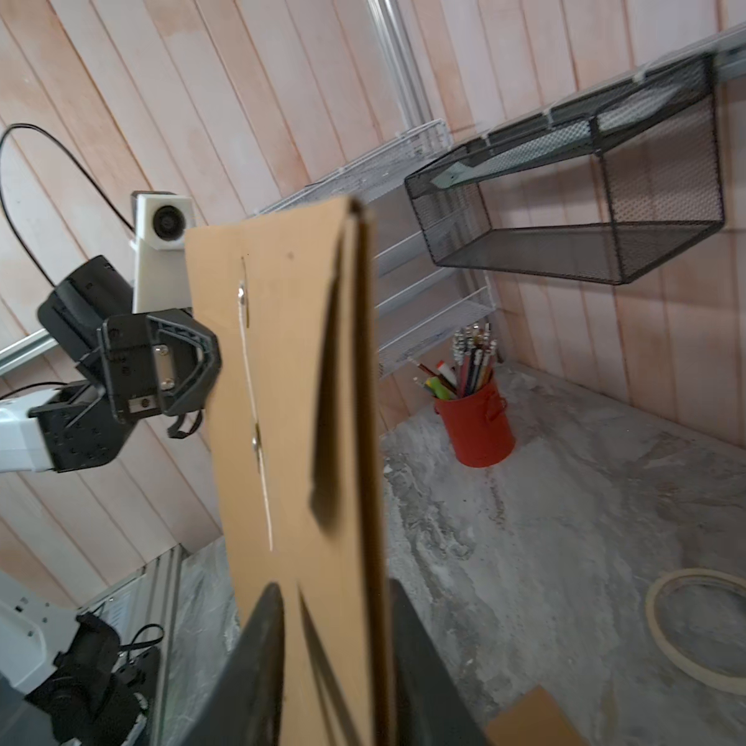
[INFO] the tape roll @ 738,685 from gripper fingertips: 40.5 cm
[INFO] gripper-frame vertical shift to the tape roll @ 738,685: 24.7 cm down
